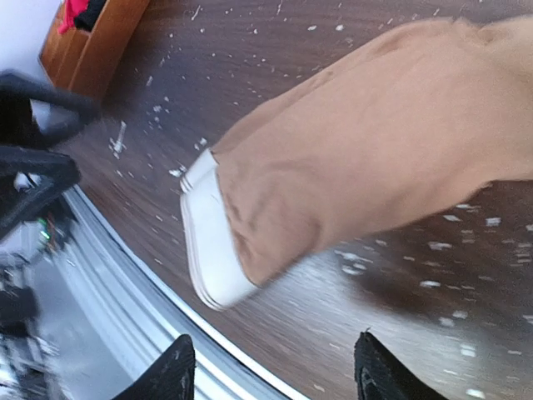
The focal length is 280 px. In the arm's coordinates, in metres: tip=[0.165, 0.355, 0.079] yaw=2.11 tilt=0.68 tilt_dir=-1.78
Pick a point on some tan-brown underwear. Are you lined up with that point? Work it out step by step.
Tan-brown underwear: at (395, 133)
Spot straight below the gripper: (336, 296)
Offset right in the picture ~ 0.039 m
Offset up in the picture ~ 0.080 m
Picture right, in the arm's axes = (cos(yaw), sin(yaw)) = (cos(2.11), sin(2.11)) = (-0.513, 0.858)
Picture up, in the arm's axes = (-sin(yaw), cos(yaw)) = (-0.858, -0.513)
Move = offset right * picture right + offset up * picture up = 0.039 * (-0.513, 0.858) + 0.080 * (-0.858, -0.513) = (-0.089, -0.008) m
Goal = tip + move = (0.165, 0.355) + (-0.089, -0.008) = (0.076, 0.347) m
Length of the move = sqrt((-0.089)**2 + (-0.008)**2) = 0.089 m
Lined up (within 0.02 m)? 0.089 >= 0.02, so no
